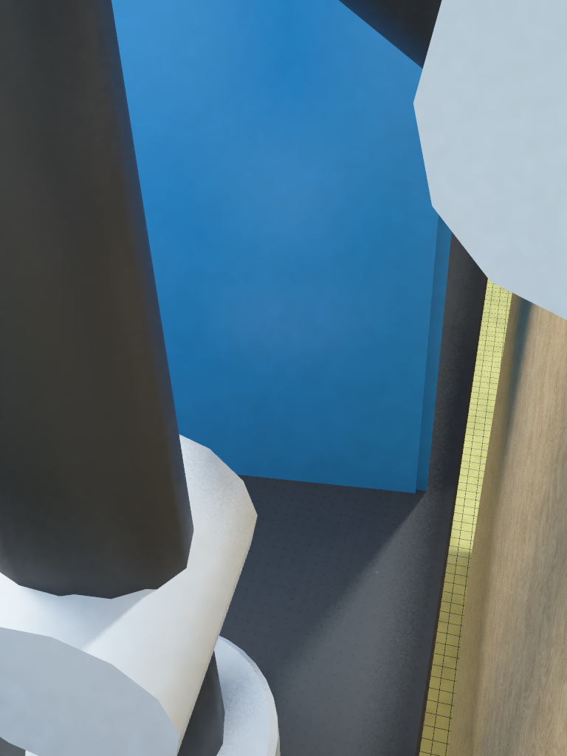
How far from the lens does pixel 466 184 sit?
0.572 feet

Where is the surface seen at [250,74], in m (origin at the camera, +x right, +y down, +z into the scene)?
(-0.018, -0.167, 0.439)

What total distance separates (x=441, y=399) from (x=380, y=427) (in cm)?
14.0

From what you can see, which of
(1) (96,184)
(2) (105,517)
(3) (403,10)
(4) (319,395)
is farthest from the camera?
(4) (319,395)

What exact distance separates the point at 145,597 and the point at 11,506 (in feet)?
0.23

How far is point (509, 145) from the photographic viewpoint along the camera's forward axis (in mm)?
167

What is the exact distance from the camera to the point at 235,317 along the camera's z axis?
543 mm

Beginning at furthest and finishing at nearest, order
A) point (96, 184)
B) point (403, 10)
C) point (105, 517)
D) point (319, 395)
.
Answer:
point (319, 395) > point (105, 517) > point (96, 184) > point (403, 10)

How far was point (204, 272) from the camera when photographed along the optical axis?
0.53m

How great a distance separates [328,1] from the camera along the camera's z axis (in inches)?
16.06

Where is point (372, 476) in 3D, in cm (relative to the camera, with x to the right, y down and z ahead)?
(6.8, 7.6, 61.2)

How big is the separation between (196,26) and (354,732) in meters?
0.41

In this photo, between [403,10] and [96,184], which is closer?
[403,10]

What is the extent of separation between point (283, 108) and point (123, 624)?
0.958 ft

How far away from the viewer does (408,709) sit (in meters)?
0.48

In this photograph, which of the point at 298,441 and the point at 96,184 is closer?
the point at 96,184

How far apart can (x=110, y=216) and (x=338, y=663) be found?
368 mm

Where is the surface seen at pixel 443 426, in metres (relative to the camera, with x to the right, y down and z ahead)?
(0.135, 0.041, 0.673)

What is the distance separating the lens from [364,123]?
1.456 ft

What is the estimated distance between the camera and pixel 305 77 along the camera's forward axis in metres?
0.43

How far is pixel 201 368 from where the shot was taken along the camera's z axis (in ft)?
1.89

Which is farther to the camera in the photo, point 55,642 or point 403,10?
point 55,642

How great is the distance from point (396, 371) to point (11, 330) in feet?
1.17
